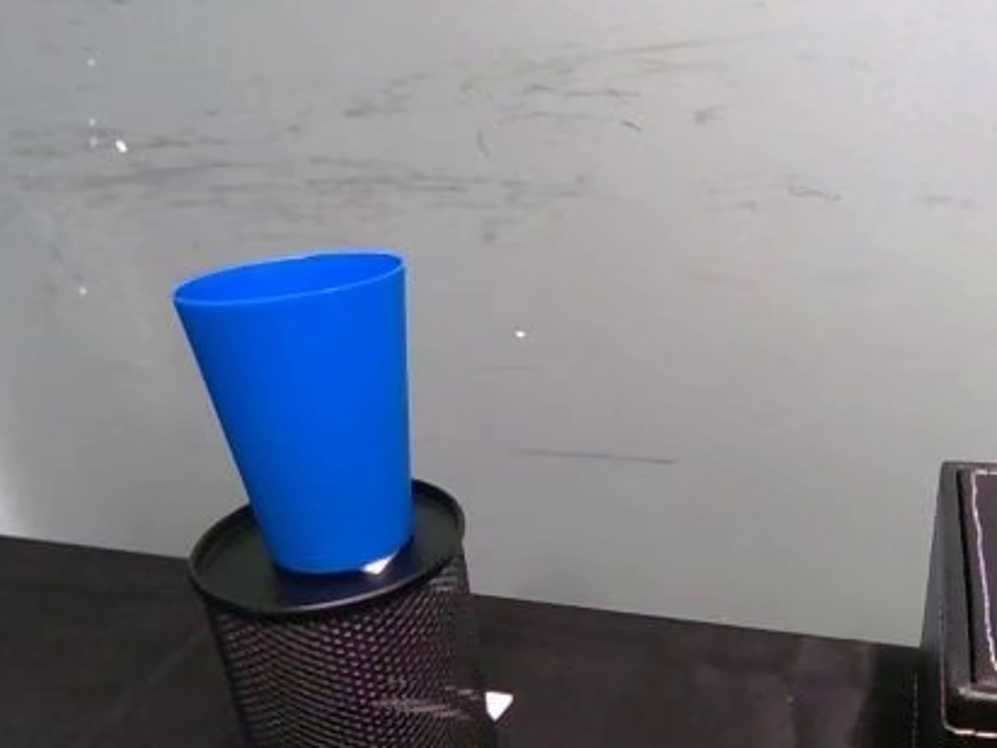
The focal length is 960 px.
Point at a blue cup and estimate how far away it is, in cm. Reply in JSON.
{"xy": [298, 340], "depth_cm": 23.8}
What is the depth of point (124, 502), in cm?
92.7
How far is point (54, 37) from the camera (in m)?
0.71
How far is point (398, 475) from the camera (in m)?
0.27
